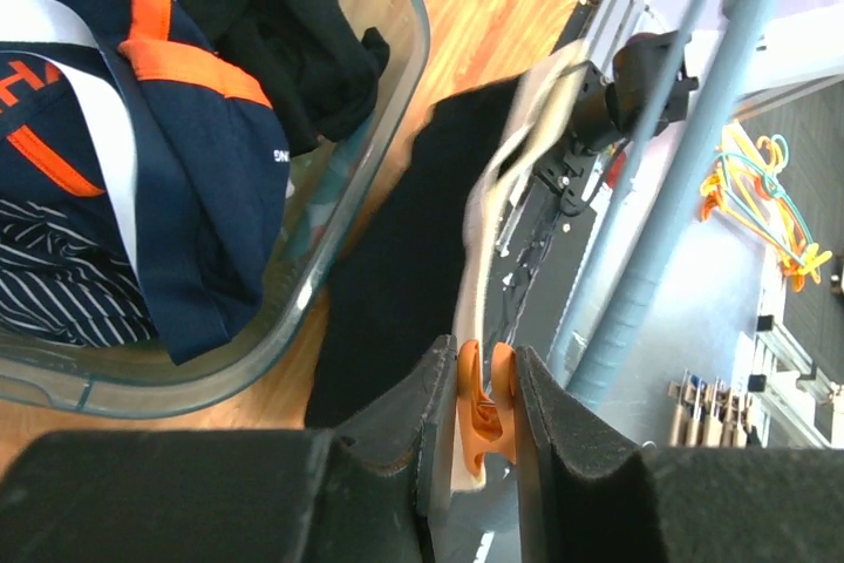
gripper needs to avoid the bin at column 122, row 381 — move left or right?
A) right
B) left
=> A
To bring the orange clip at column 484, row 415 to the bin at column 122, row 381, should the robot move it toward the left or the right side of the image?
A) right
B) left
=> B
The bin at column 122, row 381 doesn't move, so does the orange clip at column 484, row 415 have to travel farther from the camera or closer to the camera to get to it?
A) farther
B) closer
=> A
